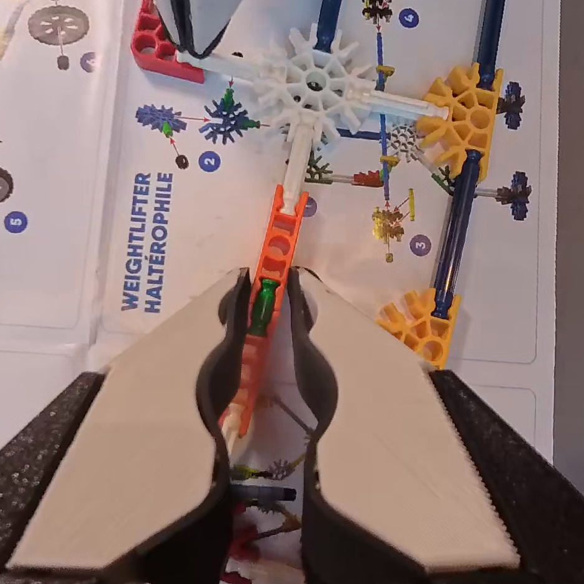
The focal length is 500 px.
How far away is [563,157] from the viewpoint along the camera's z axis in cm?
17.3

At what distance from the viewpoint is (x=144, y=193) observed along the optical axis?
6.19 inches

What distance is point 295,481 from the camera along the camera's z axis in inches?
5.76

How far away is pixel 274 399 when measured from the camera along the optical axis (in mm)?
150

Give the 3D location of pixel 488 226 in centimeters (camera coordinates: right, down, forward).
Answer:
(6.3, -2.0, 16.6)

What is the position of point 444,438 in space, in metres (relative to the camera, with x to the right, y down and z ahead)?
(0.025, 0.025, 0.082)

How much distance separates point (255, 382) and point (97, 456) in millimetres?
75

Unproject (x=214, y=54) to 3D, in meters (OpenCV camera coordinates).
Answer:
(-0.024, -0.073, 0.163)

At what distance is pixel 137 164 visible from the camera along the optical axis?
159mm

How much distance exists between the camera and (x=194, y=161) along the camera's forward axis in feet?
0.53

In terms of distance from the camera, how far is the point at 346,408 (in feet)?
0.29

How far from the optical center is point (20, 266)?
14.9 cm

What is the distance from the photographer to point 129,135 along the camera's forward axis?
0.16 meters
